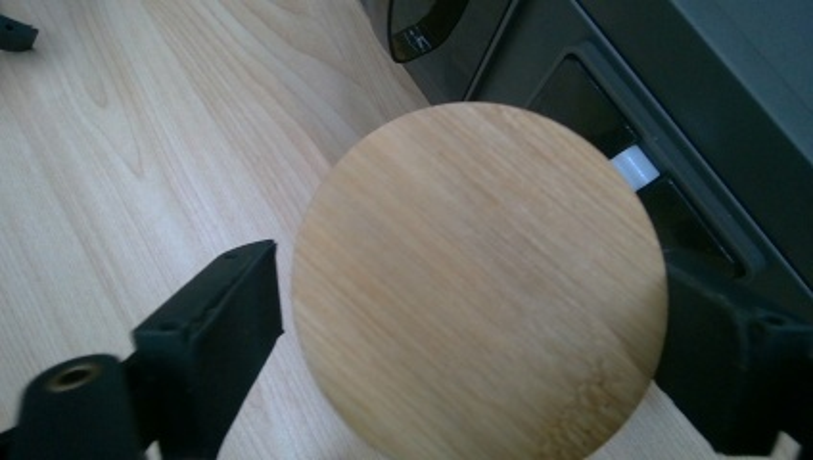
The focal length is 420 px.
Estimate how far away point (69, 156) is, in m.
0.228
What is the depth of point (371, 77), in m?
0.254
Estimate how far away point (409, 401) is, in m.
0.068
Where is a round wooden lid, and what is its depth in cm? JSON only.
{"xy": [480, 278], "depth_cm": 7.3}
